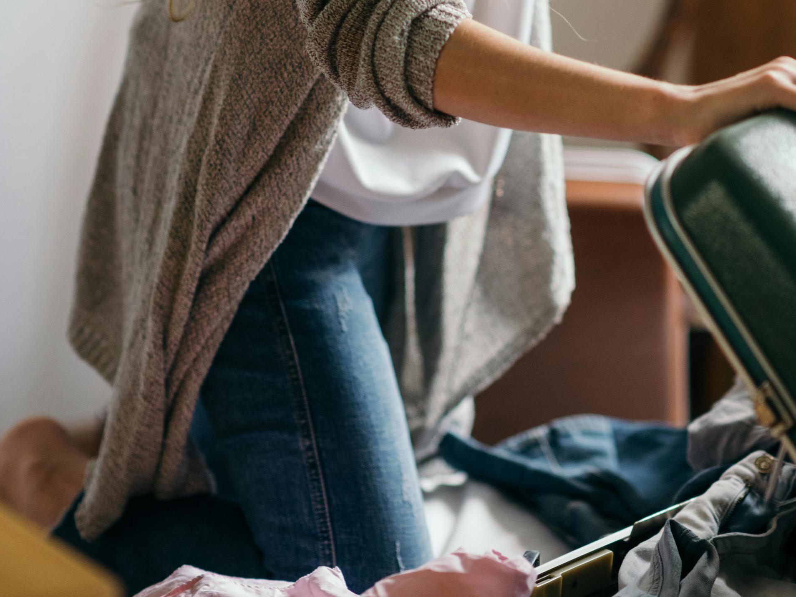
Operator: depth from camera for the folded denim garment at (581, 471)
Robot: 35.0 inches
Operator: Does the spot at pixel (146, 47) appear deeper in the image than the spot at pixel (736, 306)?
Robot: yep
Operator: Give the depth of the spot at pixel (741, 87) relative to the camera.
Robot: 22.0 inches
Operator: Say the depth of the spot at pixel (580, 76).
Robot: 22.9 inches
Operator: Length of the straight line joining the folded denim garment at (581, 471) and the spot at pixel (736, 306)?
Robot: 15.5 inches
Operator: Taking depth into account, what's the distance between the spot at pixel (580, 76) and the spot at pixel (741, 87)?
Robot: 3.4 inches
